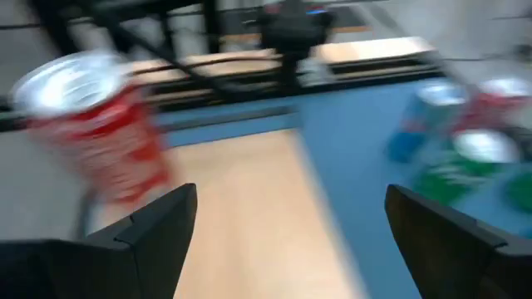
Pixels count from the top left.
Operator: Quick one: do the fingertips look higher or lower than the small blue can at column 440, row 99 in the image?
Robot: Lower
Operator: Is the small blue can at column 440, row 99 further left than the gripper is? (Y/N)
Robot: N
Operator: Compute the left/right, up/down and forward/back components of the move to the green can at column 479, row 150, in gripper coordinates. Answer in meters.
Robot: Right by 0.249 meters, down by 0.059 meters, forward by 0.214 meters
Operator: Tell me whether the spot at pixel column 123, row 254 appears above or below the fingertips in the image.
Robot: Below
